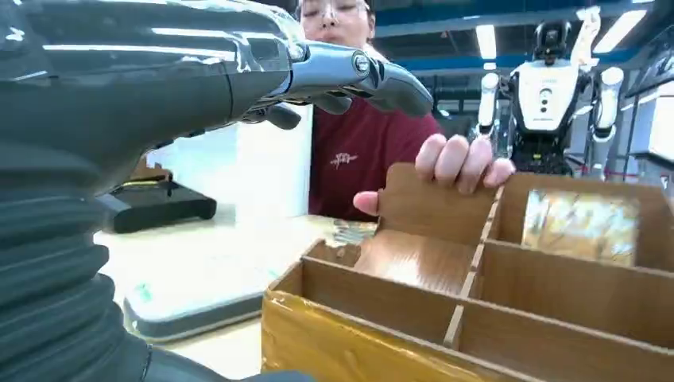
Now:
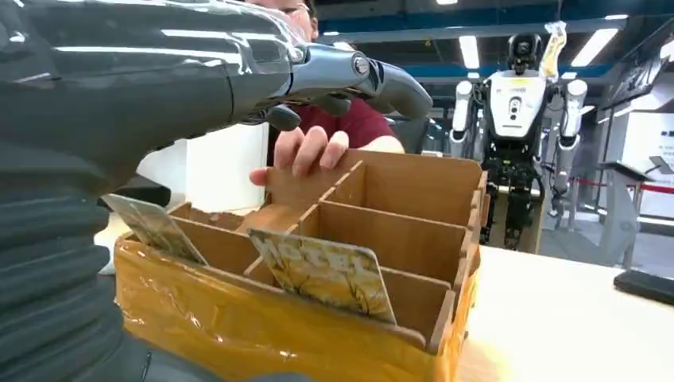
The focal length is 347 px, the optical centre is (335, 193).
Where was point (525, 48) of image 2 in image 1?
[554, 36]
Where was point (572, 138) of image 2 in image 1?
[608, 130]
